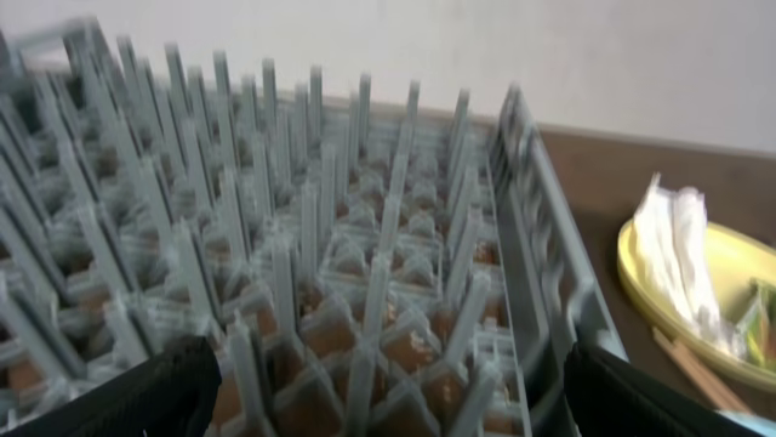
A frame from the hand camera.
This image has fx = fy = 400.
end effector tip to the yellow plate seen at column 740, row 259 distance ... 44cm
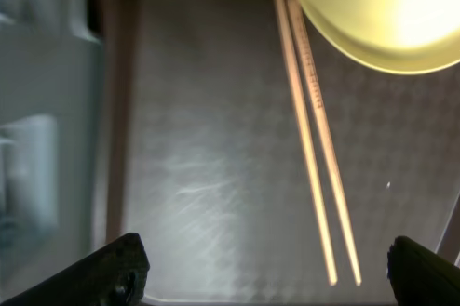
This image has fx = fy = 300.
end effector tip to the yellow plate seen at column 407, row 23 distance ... 19cm
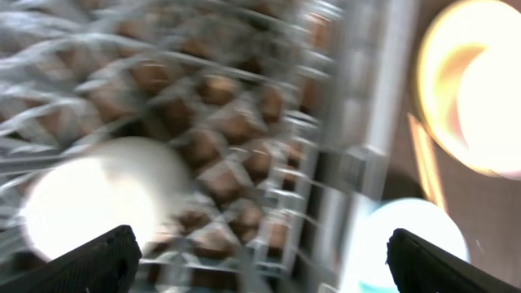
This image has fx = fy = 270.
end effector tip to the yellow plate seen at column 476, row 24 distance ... 35cm
